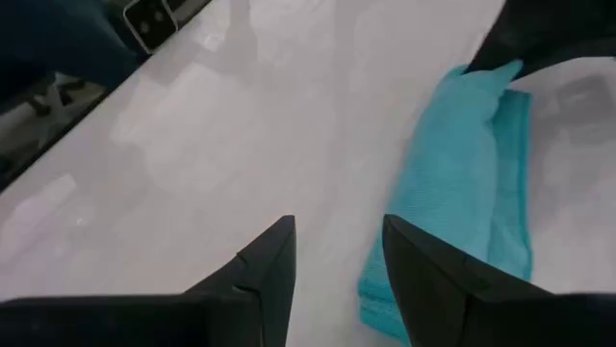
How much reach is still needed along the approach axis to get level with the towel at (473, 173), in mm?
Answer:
70 mm.
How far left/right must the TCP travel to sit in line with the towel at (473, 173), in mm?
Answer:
Right: 83 mm.
